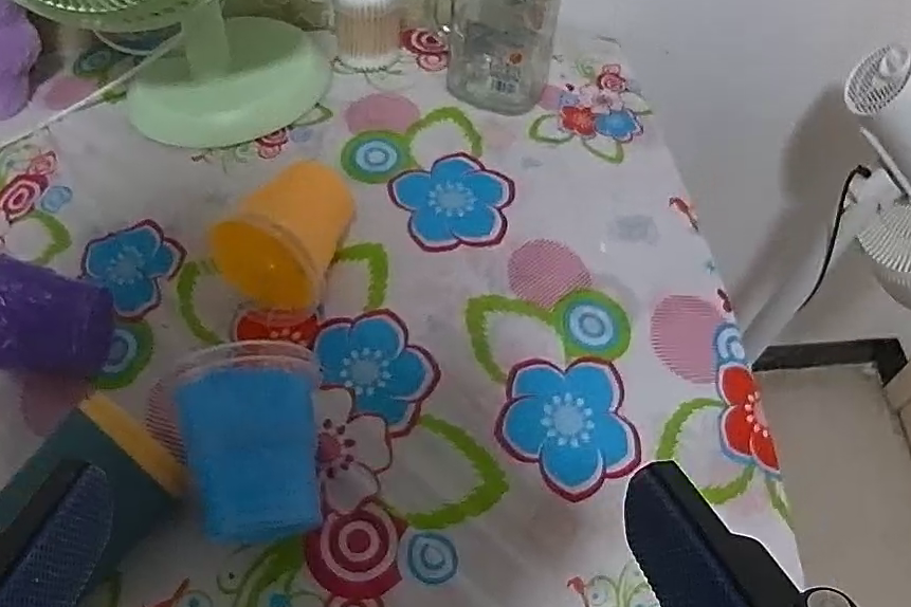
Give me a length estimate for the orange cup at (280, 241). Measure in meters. I make the orange cup at (280, 241) about 0.091 m.
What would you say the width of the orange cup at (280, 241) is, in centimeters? 6.2 cm wide.
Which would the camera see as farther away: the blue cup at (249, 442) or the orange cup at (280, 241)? The orange cup is more distant.
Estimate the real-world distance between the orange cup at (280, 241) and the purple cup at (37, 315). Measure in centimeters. Roughly 14.2 cm.
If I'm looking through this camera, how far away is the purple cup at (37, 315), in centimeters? Roughly 32.5 cm from the viewpoint.
